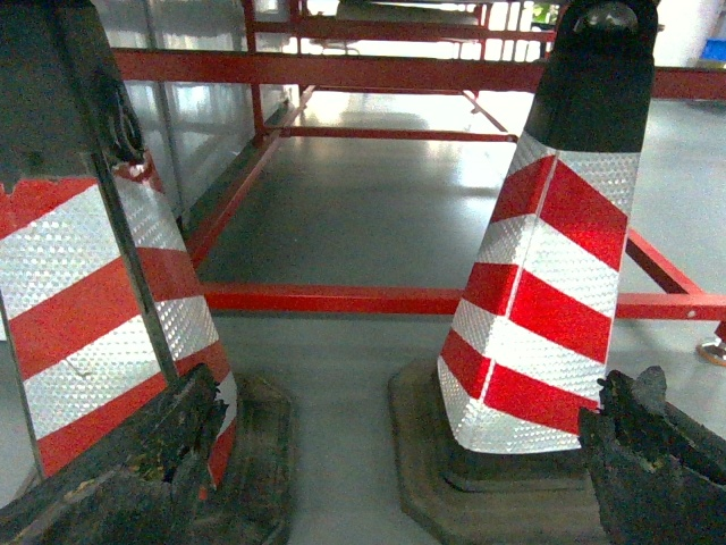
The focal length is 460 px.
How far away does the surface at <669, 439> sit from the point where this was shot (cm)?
Around 7.9 cm
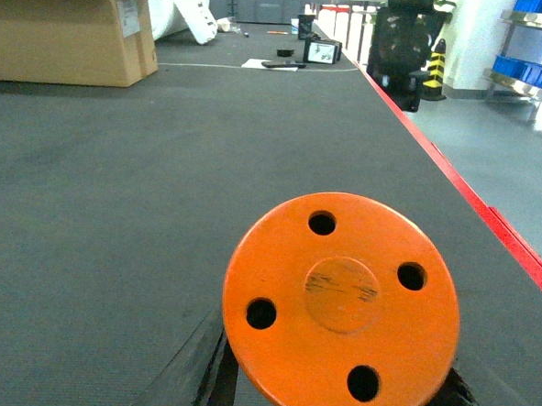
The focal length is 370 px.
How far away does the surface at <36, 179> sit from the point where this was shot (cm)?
Around 60.8 cm
